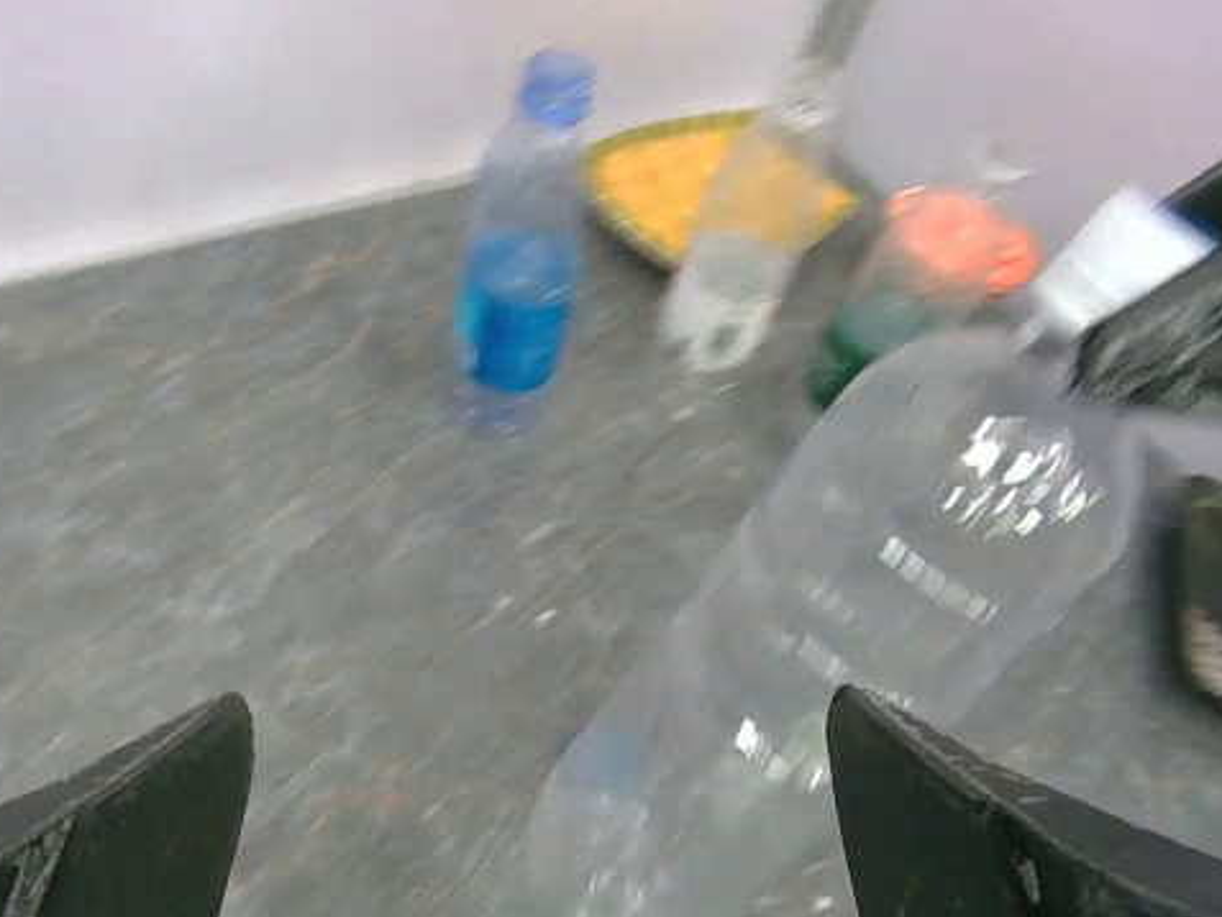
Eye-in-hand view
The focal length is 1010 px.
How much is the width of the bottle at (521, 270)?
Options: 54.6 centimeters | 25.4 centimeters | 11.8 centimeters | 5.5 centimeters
5.5 centimeters
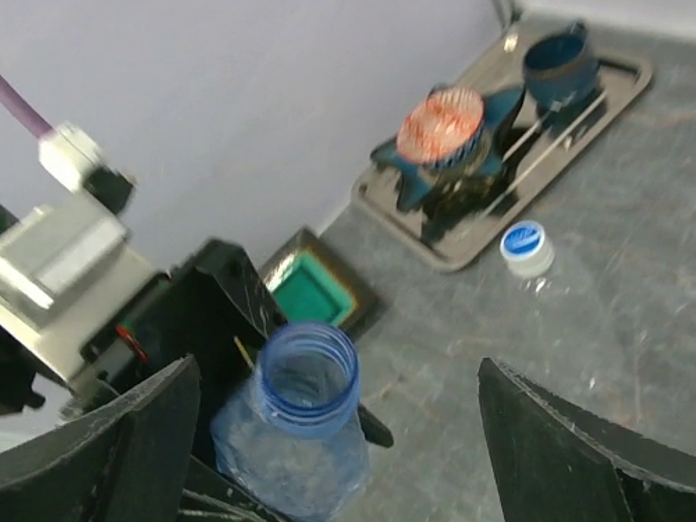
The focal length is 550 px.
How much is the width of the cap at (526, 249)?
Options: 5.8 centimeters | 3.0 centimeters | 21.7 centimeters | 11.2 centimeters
3.0 centimeters
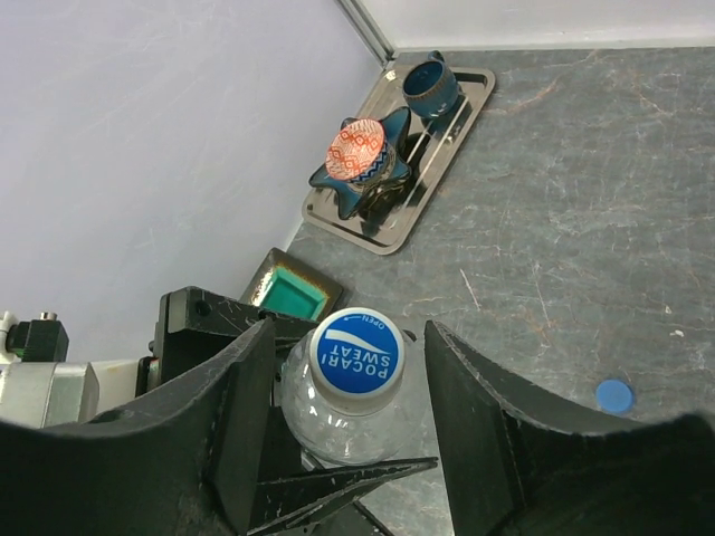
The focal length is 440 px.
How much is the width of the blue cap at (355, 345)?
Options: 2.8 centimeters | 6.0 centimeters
2.8 centimeters
